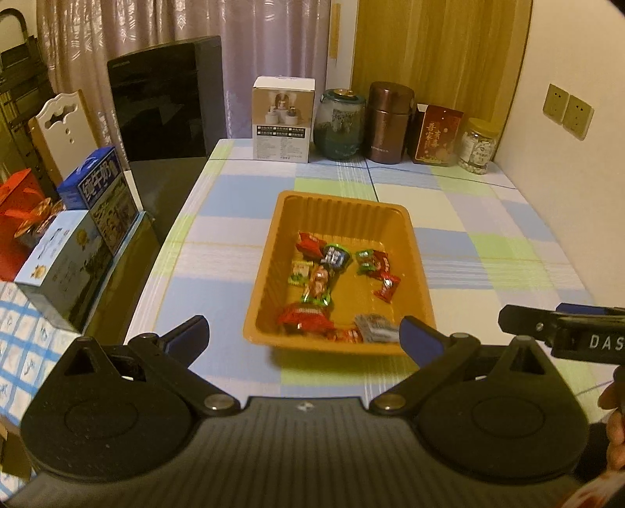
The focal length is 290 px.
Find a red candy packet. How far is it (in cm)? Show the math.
Pixel: (389, 281)
Opposite edges: (380, 298), (392, 274)
Apparent size = √((392 − 380)² + (298 − 274)²) = 27 px
Real size ≈ 3.7 cm
Depth = focal length × real size ÷ apparent size = 290 × 3.7 ÷ 27 = 39.7 cm
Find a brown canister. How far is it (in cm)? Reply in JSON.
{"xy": [389, 104], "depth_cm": 59.9}
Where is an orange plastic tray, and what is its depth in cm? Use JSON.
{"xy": [359, 224], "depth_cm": 47.9}
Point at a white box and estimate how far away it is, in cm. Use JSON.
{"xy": [283, 103], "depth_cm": 56.5}
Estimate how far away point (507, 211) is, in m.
0.582
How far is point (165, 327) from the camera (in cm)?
34.6
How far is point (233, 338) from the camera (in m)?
0.347
